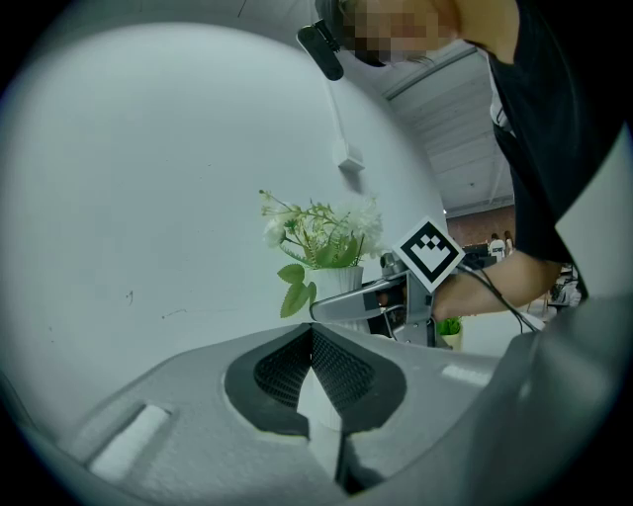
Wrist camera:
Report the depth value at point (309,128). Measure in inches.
approximately 15.7 inches
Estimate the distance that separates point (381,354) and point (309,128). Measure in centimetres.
approximately 56.8 centimetres
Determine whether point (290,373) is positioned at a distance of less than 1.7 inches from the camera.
no
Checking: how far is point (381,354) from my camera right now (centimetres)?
approximately 6.3 centimetres
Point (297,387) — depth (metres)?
approximately 0.085 metres
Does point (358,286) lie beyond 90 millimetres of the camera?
yes
